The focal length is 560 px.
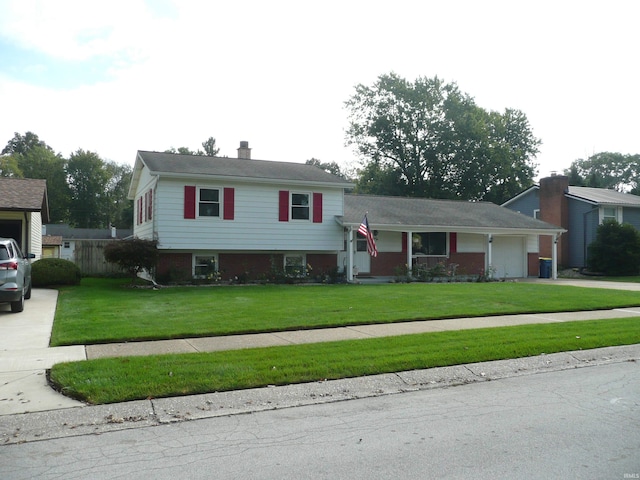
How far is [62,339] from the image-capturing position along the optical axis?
943 cm

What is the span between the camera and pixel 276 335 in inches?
408

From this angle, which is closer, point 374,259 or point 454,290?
point 454,290

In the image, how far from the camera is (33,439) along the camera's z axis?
5.36 m

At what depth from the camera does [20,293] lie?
12.7 metres

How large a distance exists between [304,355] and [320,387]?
133 cm

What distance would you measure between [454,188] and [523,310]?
3638 cm

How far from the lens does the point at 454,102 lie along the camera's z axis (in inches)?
1918

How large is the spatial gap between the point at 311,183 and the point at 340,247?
3052 mm

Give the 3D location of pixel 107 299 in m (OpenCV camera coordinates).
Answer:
(-5.89, 1.65, 15.48)

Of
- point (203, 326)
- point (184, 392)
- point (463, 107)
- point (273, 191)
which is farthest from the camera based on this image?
point (463, 107)

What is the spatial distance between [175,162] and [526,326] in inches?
614

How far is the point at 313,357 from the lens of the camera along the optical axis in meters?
8.38

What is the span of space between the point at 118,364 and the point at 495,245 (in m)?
23.8

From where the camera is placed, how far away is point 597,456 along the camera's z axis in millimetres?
4844

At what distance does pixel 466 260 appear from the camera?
27.1 metres

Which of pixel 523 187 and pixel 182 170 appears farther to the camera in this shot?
pixel 523 187

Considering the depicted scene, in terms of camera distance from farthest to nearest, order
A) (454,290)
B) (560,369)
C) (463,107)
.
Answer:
(463,107) → (454,290) → (560,369)

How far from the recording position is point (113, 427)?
5723mm

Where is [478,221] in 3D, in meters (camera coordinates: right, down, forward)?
(7.75, -0.90, 27.33)

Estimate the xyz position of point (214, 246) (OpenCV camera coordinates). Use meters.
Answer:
(-4.11, 0.25, 21.75)

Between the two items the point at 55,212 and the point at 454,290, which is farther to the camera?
the point at 55,212

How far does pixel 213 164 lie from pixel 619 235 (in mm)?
22279
